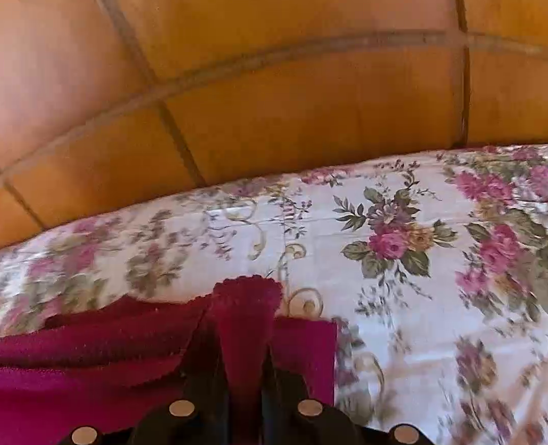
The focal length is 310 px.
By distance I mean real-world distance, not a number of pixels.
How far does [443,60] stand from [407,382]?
34.7 centimetres

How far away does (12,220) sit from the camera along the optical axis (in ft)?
1.631

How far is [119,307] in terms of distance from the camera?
0.900 feet

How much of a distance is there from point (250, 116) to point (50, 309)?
0.350m

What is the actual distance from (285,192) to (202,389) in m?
0.265

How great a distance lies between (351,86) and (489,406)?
0.341 metres

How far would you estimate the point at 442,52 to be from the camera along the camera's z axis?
293mm

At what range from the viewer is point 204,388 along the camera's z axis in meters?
0.079

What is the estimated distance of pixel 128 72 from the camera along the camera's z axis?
32.7cm

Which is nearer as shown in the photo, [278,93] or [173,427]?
[173,427]

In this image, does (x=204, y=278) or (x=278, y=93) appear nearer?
(x=204, y=278)

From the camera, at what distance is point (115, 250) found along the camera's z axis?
1.123ft

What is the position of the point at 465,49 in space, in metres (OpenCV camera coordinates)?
(0.233, -0.217, 0.283)

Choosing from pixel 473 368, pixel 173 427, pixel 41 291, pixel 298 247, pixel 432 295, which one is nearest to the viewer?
pixel 173 427

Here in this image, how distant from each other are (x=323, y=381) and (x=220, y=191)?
0.863 feet

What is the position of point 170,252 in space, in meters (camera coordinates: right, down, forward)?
(-0.106, 0.030, 0.308)

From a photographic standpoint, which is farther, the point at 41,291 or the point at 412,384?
the point at 41,291

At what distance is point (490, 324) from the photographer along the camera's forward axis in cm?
18.2

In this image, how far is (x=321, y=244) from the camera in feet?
0.880

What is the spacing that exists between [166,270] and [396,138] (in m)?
0.323

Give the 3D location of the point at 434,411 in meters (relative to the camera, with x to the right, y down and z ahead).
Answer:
(0.105, 0.111, 0.151)

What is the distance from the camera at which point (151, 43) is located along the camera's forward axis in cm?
30.3

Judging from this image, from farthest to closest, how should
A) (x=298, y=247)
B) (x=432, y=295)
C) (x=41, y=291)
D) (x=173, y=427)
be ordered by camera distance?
(x=41, y=291) → (x=298, y=247) → (x=432, y=295) → (x=173, y=427)
